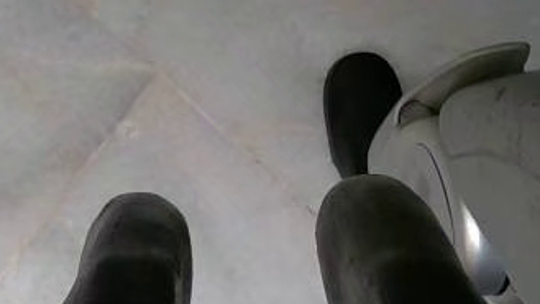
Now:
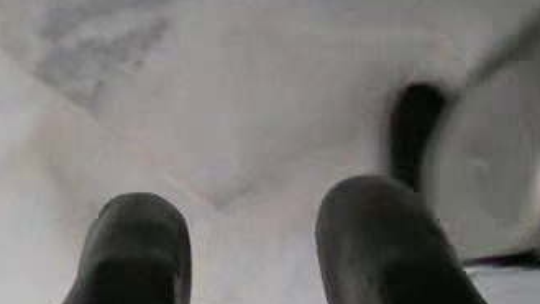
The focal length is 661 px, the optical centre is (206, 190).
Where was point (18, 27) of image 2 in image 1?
out of view
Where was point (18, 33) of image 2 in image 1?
out of view
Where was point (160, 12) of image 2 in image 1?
out of view
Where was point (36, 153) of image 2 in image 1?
out of view
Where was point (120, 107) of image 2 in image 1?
out of view
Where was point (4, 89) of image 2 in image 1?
out of view
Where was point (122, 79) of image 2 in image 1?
out of view
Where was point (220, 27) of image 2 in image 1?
out of view
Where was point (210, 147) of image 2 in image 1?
out of view
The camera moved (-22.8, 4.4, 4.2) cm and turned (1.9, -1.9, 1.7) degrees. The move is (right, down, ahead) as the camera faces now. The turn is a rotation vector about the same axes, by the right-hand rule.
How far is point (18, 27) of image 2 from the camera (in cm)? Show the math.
In image 1: out of view, so can't triangulate
Estimated depth ≈ 61.3 cm
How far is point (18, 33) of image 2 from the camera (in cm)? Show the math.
In image 1: out of view, so can't triangulate
Estimated depth ≈ 61.4 cm
